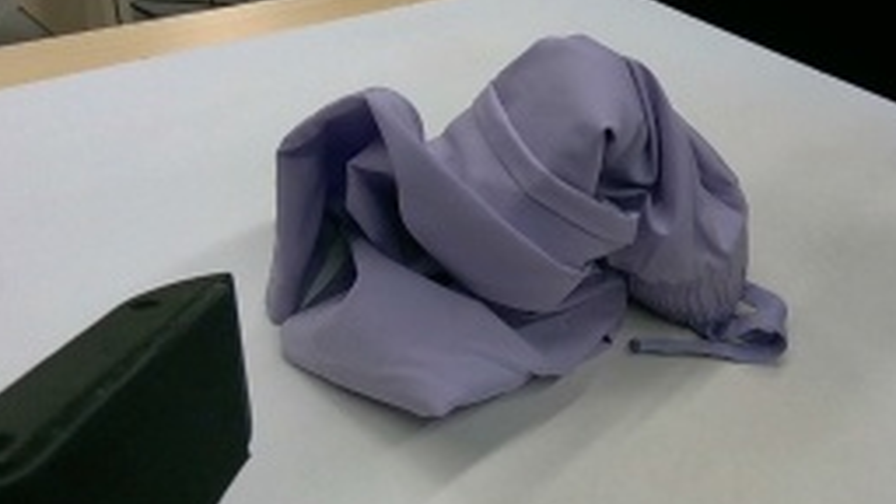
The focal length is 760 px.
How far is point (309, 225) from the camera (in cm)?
27.2
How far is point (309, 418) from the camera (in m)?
0.258
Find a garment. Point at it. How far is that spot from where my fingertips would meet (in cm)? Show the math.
Where the fingertips would meet: at (607, 295), depth ≈ 11.4 cm
Garment: at (519, 222), depth ≈ 24.9 cm
Ahead = object depth − fingertip depth = 24.9 − 11.4 = 13.5 cm
Right of the fingertips ≈ -1.7 cm
Down from the fingertips ≈ -1.5 cm
Distance = √(ahead² + right² + down²) = √(13.5² + (-1.7)² + (-1.5)²) = 13.7 cm
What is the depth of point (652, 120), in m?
0.261
